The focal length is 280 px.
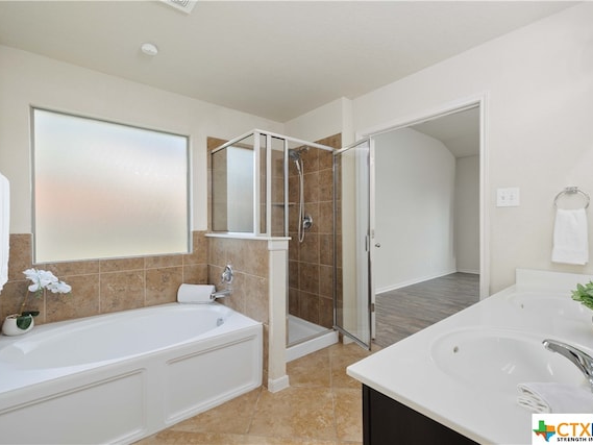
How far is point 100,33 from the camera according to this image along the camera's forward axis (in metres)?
1.85

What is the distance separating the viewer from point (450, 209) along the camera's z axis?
5963 millimetres

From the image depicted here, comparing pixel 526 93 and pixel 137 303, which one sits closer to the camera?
pixel 526 93

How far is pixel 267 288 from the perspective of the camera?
205 centimetres

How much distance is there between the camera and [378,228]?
4.60m

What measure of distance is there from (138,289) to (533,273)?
9.66 ft

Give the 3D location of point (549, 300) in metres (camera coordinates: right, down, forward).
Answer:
(1.31, 0.40, 1.49)

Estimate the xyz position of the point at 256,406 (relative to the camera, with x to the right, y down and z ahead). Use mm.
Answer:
(-265, 1219, 1857)

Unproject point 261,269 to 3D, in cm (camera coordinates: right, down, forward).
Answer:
(-27, 35, 211)

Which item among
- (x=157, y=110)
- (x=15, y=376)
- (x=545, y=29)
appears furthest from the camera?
(x=157, y=110)

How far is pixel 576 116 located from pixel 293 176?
201cm

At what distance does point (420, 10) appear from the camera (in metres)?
1.71

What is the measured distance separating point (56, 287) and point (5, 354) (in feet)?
1.50

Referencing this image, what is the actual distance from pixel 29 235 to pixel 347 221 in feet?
8.57

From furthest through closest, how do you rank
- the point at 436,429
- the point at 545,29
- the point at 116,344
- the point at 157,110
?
the point at 157,110
the point at 116,344
the point at 545,29
the point at 436,429

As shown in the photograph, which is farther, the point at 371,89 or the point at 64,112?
the point at 371,89

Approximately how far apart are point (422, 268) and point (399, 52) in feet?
13.5

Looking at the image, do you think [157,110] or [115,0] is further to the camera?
[157,110]

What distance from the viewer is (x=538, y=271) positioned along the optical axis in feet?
5.76

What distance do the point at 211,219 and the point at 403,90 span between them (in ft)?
7.14

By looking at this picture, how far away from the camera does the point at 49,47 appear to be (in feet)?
6.45

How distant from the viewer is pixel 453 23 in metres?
1.81

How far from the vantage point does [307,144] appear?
111 inches
